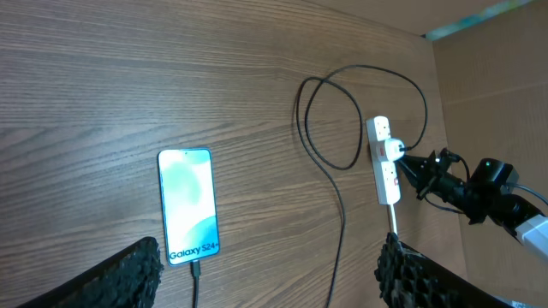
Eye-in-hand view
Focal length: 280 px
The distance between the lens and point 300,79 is 556mm.
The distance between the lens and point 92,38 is 354mm.
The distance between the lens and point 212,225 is 412mm.
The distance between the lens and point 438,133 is 878mm.
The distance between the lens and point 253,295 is 449mm.
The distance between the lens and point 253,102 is 485mm.
